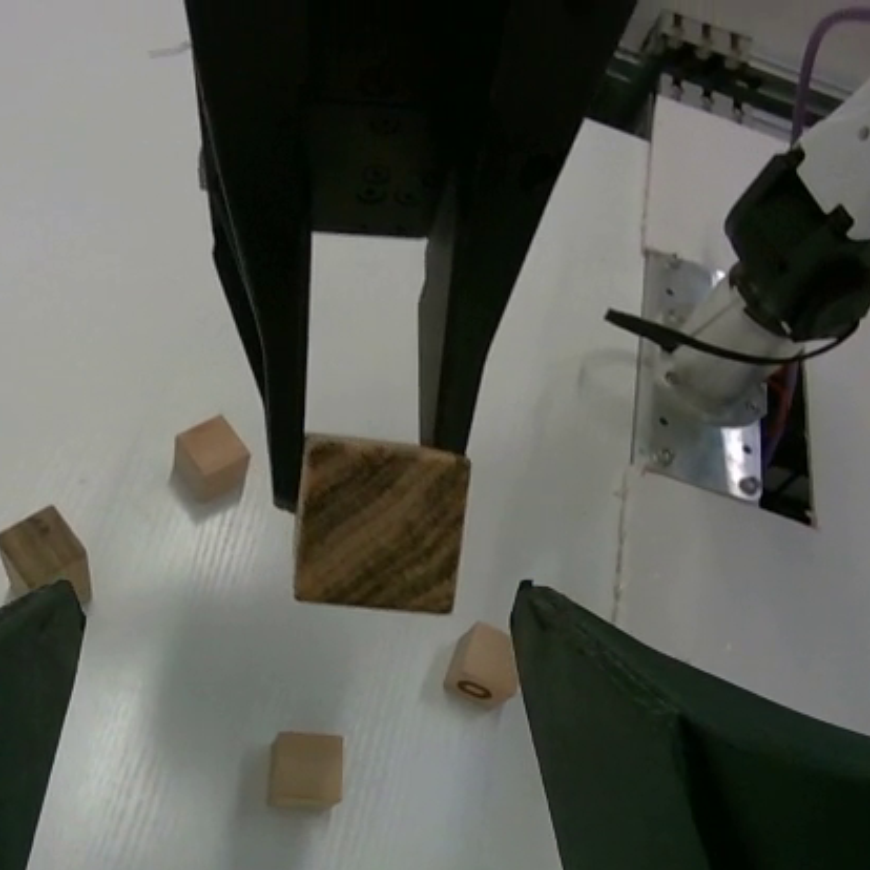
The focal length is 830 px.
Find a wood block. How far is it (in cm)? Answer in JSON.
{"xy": [379, 503], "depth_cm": 15.0}
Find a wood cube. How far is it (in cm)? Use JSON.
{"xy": [305, 757], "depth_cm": 37.4}
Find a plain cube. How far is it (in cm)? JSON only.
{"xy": [482, 673], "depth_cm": 41.0}
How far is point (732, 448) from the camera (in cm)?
54.6
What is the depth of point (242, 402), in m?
0.488
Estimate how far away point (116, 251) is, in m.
0.520
